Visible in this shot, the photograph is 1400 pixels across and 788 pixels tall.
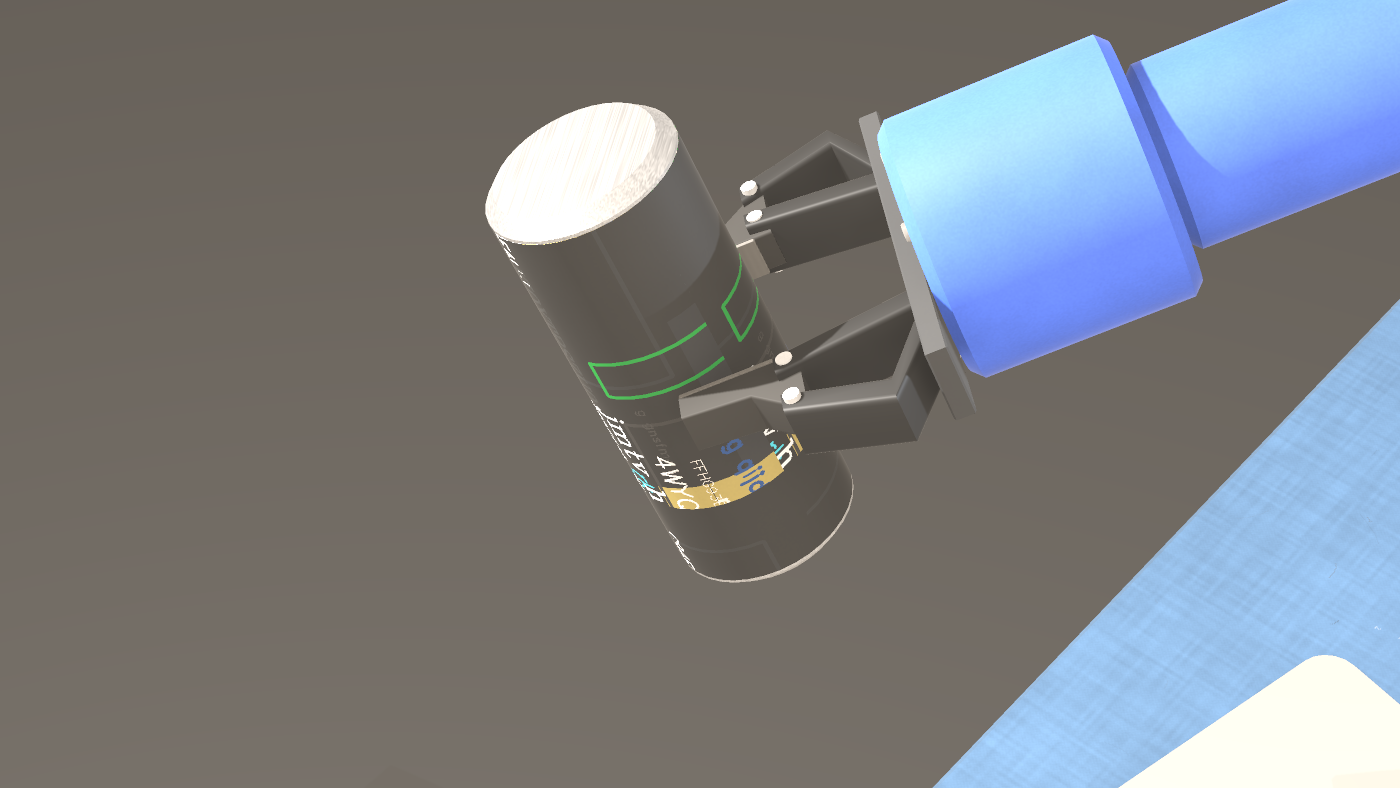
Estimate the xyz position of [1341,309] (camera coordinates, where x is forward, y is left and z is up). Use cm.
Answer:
(202.3, -52.0, 6.9)

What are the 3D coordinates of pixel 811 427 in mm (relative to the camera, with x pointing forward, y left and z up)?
(618, -28, -8)

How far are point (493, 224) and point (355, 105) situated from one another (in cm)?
164.5

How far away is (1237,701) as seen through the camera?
2.862 feet

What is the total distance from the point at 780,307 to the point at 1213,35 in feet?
4.635

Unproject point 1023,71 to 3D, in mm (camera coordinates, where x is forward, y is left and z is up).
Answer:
(634, -82, 82)

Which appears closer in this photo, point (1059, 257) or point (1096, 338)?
point (1059, 257)

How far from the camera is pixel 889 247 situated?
6.853 ft

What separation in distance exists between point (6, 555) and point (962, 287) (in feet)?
4.588

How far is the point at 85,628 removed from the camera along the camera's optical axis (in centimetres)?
182.9

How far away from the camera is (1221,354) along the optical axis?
6.535 feet

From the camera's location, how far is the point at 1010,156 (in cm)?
61.7

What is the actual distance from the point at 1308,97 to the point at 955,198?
90mm

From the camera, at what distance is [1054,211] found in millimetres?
613

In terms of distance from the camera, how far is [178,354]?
2023 mm

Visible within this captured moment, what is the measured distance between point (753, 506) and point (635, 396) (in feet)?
0.160

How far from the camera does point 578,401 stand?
1.975 m

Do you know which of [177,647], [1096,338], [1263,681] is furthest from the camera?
[1096,338]

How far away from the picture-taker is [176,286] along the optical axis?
207.9cm

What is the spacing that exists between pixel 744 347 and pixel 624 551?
123.0 cm

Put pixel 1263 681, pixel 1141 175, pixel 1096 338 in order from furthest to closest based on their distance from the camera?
pixel 1096 338 > pixel 1263 681 > pixel 1141 175

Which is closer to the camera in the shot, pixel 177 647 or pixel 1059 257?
pixel 1059 257

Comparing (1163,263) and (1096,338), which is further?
(1096,338)
